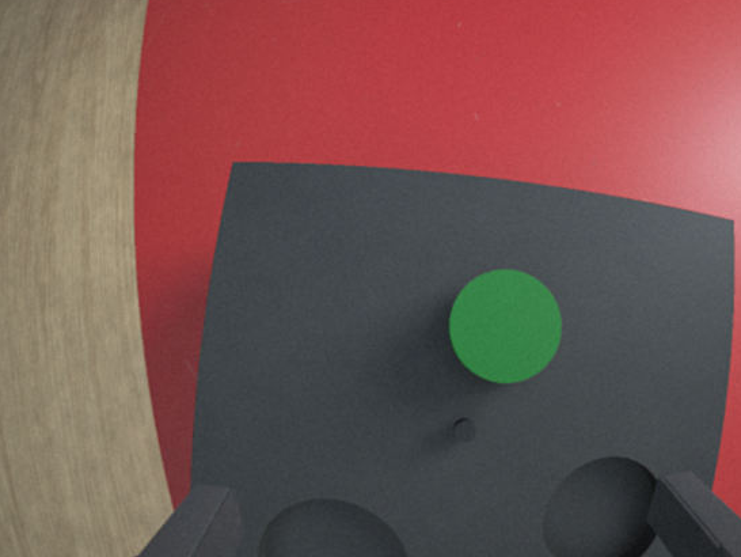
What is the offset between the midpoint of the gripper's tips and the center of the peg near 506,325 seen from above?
4 cm
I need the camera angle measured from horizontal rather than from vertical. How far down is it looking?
77°
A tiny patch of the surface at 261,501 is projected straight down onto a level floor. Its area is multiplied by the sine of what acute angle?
90°
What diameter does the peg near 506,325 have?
3 cm
